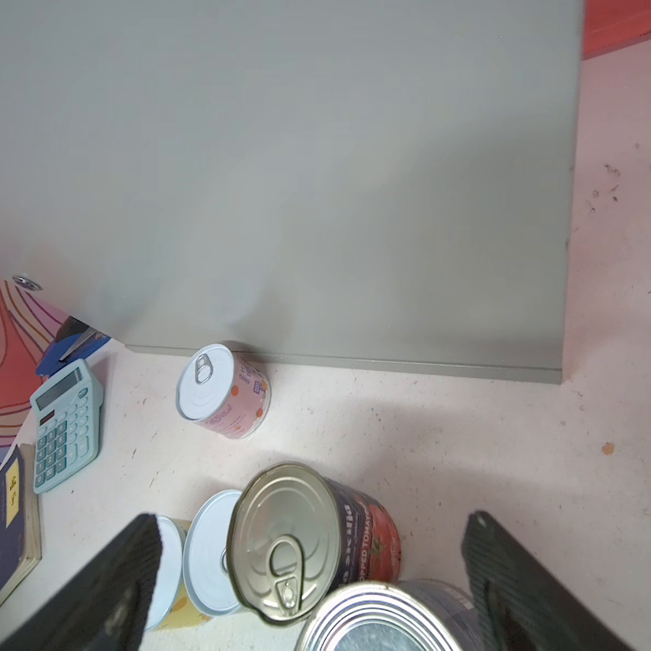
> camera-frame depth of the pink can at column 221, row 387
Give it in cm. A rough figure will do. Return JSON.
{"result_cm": 34}
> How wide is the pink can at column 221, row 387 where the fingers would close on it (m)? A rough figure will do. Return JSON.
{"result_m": 0.09}
